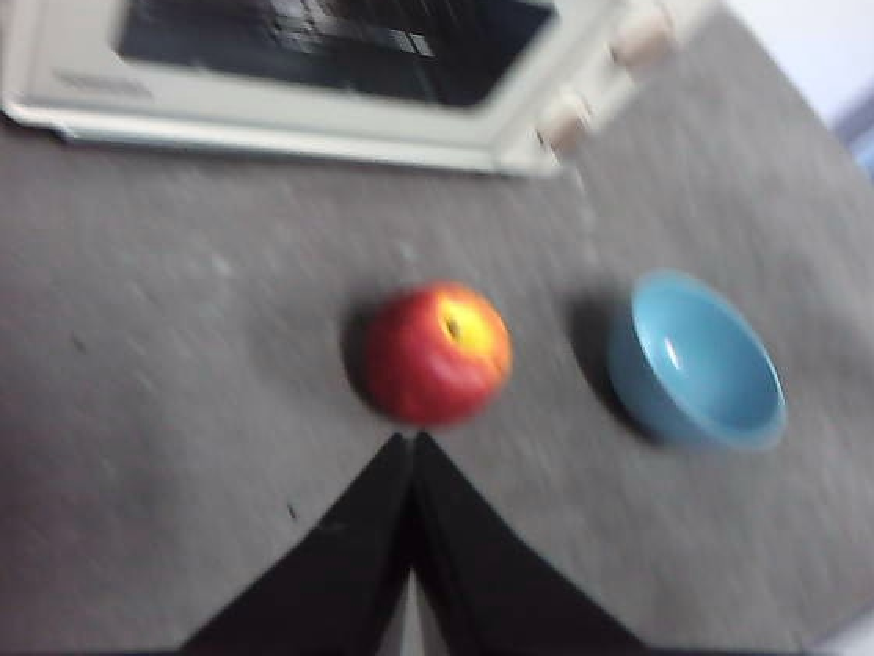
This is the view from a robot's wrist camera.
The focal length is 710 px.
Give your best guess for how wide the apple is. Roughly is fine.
8 cm
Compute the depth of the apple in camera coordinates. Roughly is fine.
35 cm
